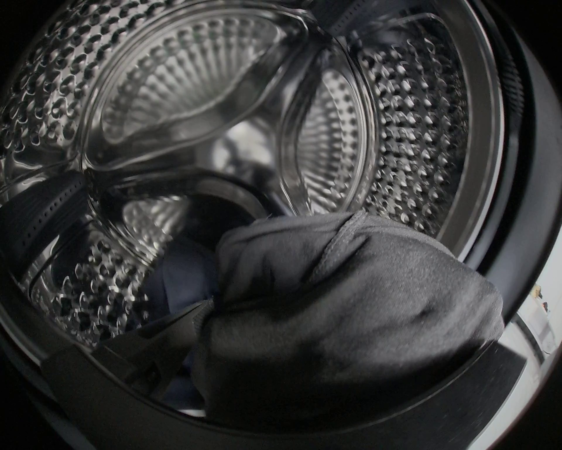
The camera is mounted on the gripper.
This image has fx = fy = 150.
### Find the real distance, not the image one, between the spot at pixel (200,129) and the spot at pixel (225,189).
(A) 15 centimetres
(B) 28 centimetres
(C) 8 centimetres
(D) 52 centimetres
(C)

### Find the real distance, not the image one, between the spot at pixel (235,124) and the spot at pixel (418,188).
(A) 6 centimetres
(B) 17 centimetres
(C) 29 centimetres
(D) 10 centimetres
(C)

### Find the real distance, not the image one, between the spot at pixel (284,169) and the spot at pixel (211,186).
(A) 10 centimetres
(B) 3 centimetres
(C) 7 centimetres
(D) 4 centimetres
(A)

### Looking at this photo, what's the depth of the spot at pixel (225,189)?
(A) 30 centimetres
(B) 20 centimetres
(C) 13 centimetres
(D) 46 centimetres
(B)

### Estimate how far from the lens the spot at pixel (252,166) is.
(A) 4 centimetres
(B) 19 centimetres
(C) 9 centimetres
(B)

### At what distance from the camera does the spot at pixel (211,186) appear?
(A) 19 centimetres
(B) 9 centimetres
(A)

